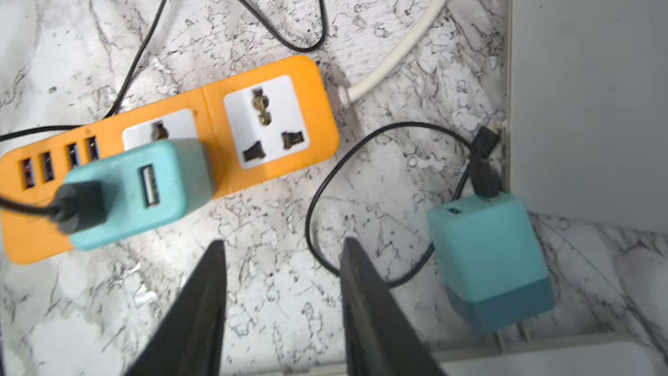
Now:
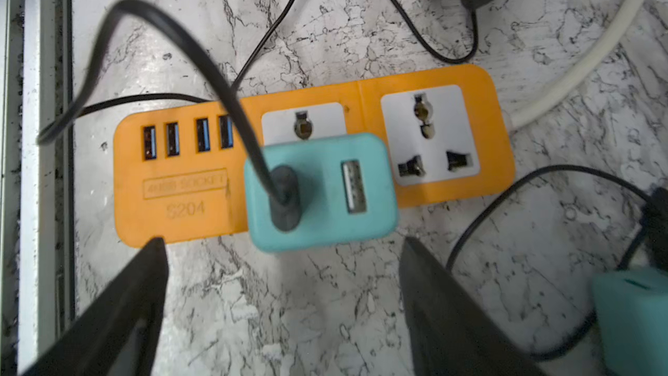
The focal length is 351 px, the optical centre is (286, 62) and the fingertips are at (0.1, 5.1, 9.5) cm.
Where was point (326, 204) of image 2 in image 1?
[126, 205]
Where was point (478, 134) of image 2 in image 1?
[306, 114]
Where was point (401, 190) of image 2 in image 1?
[242, 173]
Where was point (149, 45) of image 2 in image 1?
[35, 82]
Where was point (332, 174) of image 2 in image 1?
[130, 179]
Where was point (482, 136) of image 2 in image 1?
[310, 114]
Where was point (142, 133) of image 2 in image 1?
[20, 166]
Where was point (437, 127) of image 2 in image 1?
[273, 114]
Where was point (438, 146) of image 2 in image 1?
[275, 130]
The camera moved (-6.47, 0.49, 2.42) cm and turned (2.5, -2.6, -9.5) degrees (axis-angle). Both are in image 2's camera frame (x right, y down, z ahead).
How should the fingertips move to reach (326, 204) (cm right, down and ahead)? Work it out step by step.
Same point in image 1: (126, 205)
Lens distortion: small
With the camera's turn undone = (126, 205) rotated by (-2.5, 2.6, 9.5) degrees = (120, 193)
Parallax in x = 120 − 326 = -206 px
Pixels from centre = 120 − 286 = -166 px
Depth = (focal length × move right − pixels from centre × move ahead) ÷ parallax = (351 × (-6.47) − (-166) × 2.42) ÷ (-206) = (-2270.97 − (-401.72)) ÷ (-206) = -1869.25 ÷ (-206) = 9.1 cm
Right of the camera ≈ 1.1 cm
Down from the camera ≈ 3.4 cm
Offset = (right, down, depth) − fingertips = (1.1, 3.4, 9.1) − (0.1, 5.1, 9.5) = (1.0, -1.7, -0.4) cm
Would the fingertips close on that exact spot? maybe
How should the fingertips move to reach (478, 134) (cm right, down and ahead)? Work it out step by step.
Same point in image 1: (306, 114)
Lens distortion: small
With the camera's turn undone = (306, 114) rotated by (-2.5, 2.6, 9.5) degrees = (312, 134)
Parallax in x = 312 − 478 = -166 px
Pixels from centre = 312 − 286 = 26 px
Depth = (focal length × move right − pixels from centre × move ahead) ÷ parallax = (351 × (-6.47) − 26 × 2.42) ÷ (-166) = (-2270.97 − 62.92) ÷ (-166) = -2333.89 ÷ (-166) = 14.1 cm
Right of the camera ≈ 7.8 cm
Down from the camera ≈ 2.7 cm
Offset = (right, down, depth) − fingertips = (7.8, 2.7, 14.1) − (0.1, 5.1, 9.5) = (7.7, -2.4, 4.6) cm
Would the fingertips close on that exact spot? no
